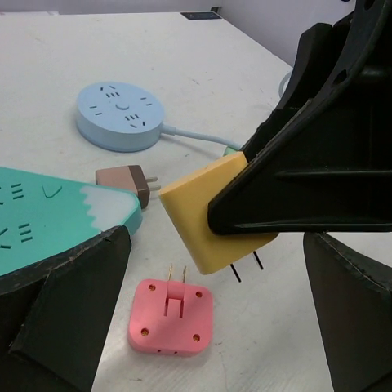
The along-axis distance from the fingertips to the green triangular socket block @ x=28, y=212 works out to 6.6 centimeters.
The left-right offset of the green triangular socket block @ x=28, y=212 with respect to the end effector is 14.9 centimeters to the left.
